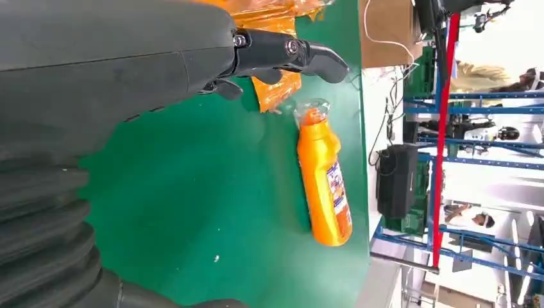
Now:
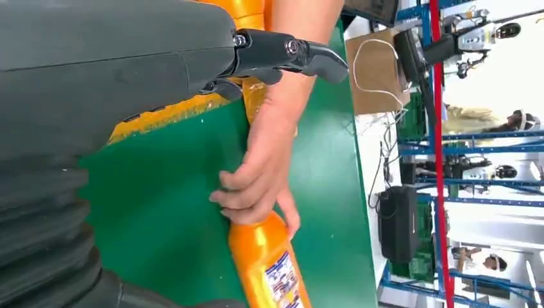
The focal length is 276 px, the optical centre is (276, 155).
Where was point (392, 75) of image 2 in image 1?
[407, 24]
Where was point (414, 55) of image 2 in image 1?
[432, 2]
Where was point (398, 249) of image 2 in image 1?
[393, 205]
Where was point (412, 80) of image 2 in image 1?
[427, 31]
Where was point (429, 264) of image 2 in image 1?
[421, 219]
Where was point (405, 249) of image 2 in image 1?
[401, 205]
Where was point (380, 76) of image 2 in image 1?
[393, 25]
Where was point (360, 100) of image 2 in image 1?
[369, 51]
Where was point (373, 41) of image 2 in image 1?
out of view
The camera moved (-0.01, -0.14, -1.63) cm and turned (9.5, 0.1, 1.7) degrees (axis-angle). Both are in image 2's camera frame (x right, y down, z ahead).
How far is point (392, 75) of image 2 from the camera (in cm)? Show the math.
In image 1: (407, 24)
Lens distortion: small
Without the rotation = (407, 24) rotated by (-9.5, -0.1, -1.7) degrees = (395, 73)
Disparity in x = 395 - 392 = 3 px, too small to triangulate
Estimated depth ≈ 71.4 cm
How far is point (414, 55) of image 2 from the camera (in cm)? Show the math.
In image 1: (432, 2)
Lens distortion: small
Without the rotation = (432, 2) rotated by (-9.5, -0.1, -1.7) degrees = (416, 53)
Disparity in x = 416 - 414 = 2 px, too small to triangulate
Estimated depth ≈ 69.8 cm
